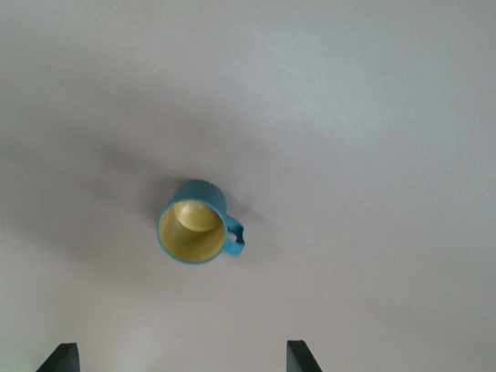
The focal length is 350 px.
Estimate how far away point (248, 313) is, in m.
0.540
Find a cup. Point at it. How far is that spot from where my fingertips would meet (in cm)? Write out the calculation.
Where the fingertips would meet: pixel (183, 347), depth ≈ 16.4 cm
Cup: pixel (195, 224), depth ≈ 48.6 cm
Ahead = object depth - fingertip depth = 48.6 - 16.4 = 32.2 cm
Right of the fingertips ≈ -0.4 cm
Down from the fingertips ≈ -5.2 cm
Total distance = sqrt(ahead^2 + right^2 + down^2) = sqrt(32.2^2 + (-0.4)^2 + (-5.2)^2) = 32.6 cm
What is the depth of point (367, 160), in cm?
44.5
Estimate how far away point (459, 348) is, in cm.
52.6
